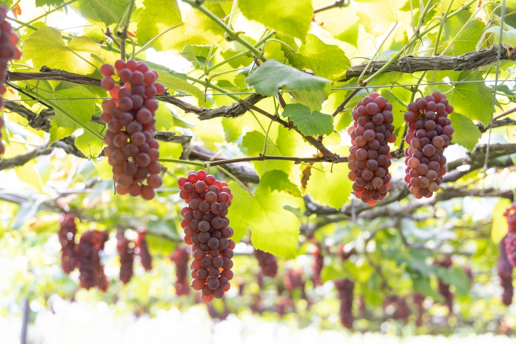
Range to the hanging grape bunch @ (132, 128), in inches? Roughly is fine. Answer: 36 in, roughly.
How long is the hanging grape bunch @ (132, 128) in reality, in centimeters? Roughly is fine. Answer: Estimated 19 cm.
